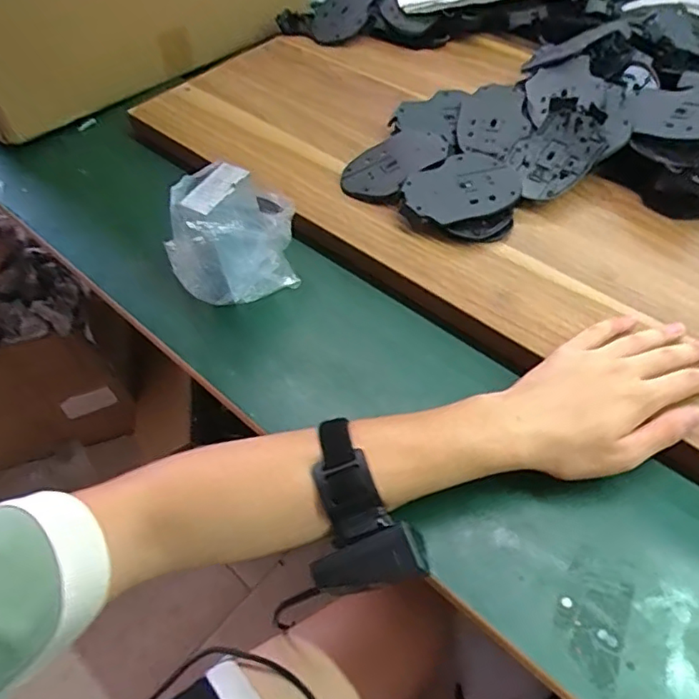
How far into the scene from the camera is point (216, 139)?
603 mm

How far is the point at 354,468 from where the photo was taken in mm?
355

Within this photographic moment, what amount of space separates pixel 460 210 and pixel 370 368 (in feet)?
0.563

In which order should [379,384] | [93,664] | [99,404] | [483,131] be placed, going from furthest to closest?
[99,404] → [93,664] → [483,131] → [379,384]

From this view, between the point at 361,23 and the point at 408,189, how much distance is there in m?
0.379

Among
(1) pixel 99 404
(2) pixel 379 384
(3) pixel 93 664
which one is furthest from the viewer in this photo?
(1) pixel 99 404

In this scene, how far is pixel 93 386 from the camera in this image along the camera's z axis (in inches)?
43.47

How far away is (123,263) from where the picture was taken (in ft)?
1.762

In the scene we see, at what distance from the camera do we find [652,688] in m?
0.329

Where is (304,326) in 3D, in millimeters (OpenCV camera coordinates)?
(-40, -21, 504)

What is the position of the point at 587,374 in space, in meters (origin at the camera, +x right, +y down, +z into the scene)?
(0.166, 0.017, 0.395)

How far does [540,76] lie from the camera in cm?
63.1

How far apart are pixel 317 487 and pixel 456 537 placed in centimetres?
10.7

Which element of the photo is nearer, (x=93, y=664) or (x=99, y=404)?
(x=93, y=664)

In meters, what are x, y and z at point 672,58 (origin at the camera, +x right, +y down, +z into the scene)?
(0.371, -0.334, 0.651)

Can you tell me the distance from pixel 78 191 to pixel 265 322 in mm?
303

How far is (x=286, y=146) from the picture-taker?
1.969ft

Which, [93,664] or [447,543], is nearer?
[447,543]

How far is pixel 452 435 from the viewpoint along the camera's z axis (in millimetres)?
370

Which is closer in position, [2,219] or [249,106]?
[249,106]

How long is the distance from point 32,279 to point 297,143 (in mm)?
583

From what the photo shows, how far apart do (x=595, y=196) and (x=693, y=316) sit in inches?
6.34

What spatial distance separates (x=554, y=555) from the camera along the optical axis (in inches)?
14.81
